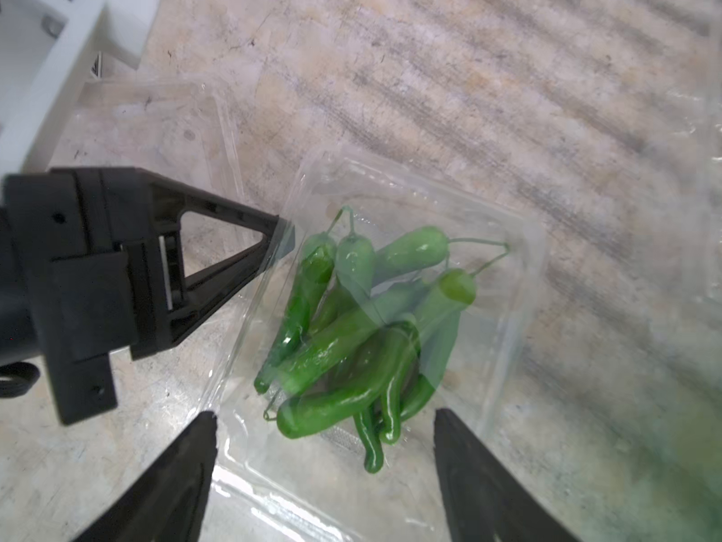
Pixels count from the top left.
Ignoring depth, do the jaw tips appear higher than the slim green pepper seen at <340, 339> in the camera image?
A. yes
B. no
B
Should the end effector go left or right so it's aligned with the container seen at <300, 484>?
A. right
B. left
B
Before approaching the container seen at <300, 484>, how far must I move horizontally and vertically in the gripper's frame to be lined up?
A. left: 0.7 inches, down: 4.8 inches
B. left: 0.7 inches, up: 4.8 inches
A
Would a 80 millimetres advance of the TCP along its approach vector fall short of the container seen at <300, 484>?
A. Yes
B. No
B
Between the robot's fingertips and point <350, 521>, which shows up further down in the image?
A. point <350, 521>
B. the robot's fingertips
A
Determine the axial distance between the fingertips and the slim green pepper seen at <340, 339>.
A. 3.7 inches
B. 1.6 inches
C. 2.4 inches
C
